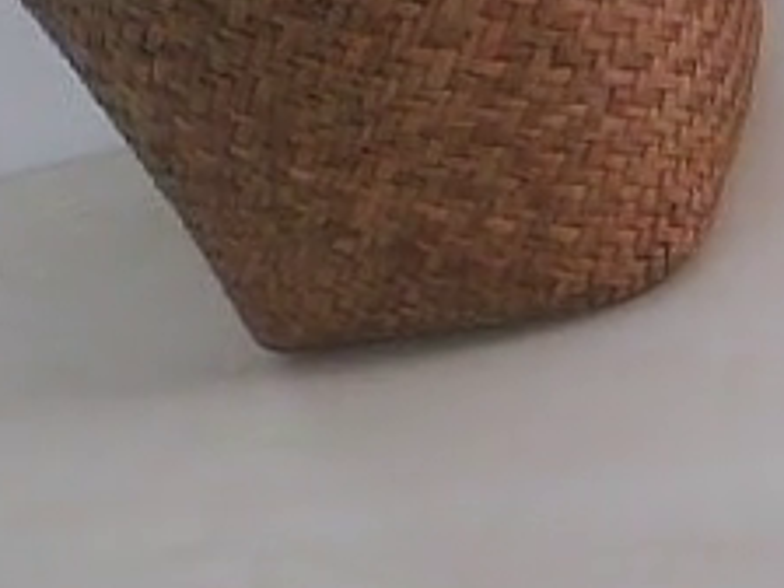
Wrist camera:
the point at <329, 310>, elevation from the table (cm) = 2.8
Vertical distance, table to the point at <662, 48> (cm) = 7.2
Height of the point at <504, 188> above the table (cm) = 5.8
